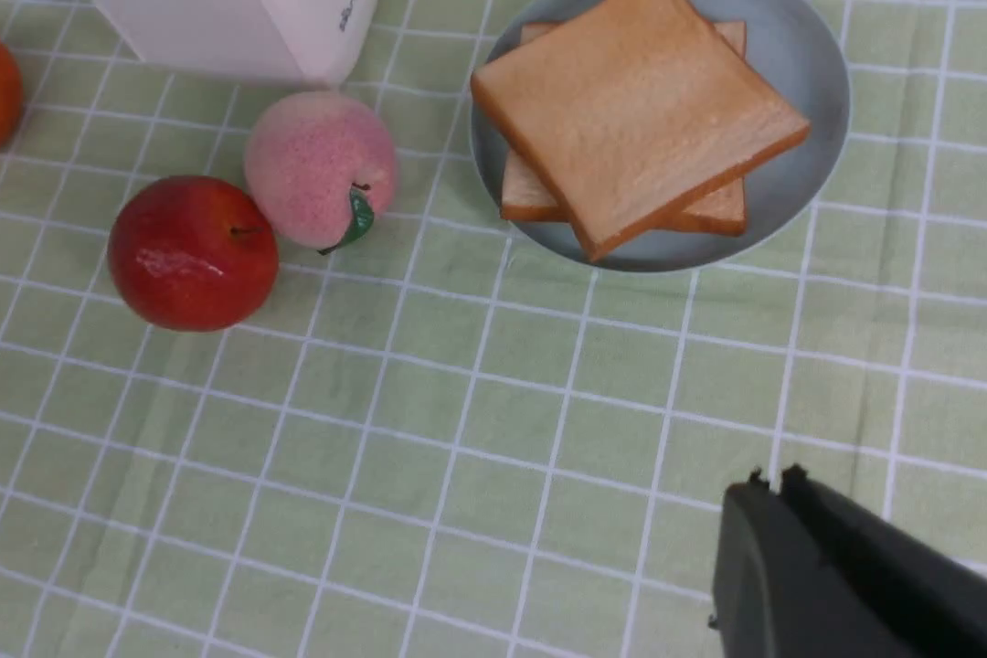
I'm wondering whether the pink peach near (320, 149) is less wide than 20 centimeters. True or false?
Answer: True.
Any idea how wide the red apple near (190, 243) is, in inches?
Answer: 3.2 inches.
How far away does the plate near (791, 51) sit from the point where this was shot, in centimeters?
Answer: 42.6 centimeters.
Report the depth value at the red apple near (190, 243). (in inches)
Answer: 15.8 inches.
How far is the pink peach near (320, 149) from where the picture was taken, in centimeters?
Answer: 39.8 centimeters.
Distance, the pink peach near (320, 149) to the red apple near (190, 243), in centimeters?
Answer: 7.8 centimeters.
